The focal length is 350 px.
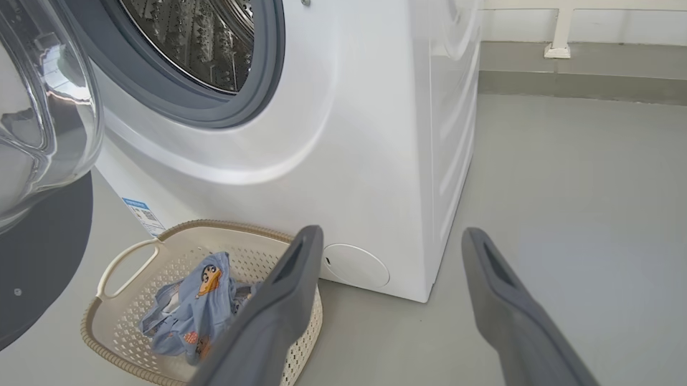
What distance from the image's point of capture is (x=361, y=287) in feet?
1.825

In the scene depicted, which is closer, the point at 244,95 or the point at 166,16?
the point at 244,95

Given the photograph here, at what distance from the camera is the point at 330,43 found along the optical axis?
322mm

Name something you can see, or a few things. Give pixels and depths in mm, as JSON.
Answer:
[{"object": "white railing", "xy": [640, 1], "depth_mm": 788}]

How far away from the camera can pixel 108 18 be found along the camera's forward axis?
466 millimetres

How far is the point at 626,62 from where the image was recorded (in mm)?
857

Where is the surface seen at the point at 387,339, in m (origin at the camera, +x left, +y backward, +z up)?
(-0.064, -0.517, -0.211)

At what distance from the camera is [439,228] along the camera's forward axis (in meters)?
0.519

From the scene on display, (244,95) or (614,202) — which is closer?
(244,95)

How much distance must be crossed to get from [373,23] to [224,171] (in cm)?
31.5

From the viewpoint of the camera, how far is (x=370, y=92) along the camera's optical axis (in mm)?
329

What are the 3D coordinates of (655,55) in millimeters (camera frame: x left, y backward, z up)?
(-844, -858, 374)

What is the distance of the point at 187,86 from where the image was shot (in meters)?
0.509

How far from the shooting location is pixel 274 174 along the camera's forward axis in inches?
18.19

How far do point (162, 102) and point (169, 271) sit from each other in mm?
260

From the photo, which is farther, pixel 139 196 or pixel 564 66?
pixel 564 66

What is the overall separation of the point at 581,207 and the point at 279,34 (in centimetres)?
60.4

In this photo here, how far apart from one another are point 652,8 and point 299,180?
3.284 ft
